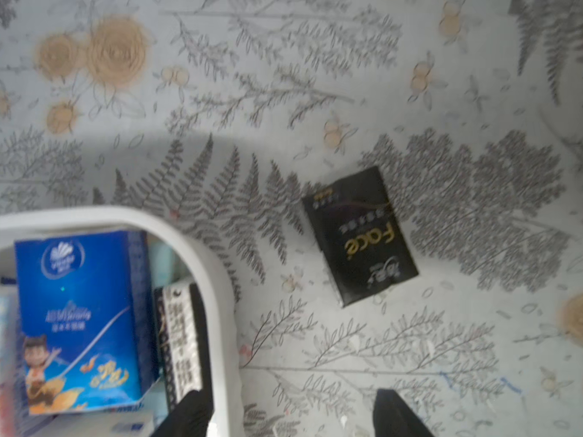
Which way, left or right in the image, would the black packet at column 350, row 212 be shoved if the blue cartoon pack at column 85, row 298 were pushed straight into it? right
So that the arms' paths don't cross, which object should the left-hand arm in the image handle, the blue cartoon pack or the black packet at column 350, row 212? the blue cartoon pack
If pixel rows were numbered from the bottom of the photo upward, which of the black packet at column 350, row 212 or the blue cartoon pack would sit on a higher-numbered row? the black packet
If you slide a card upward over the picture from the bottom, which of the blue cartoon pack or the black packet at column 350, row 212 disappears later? the black packet
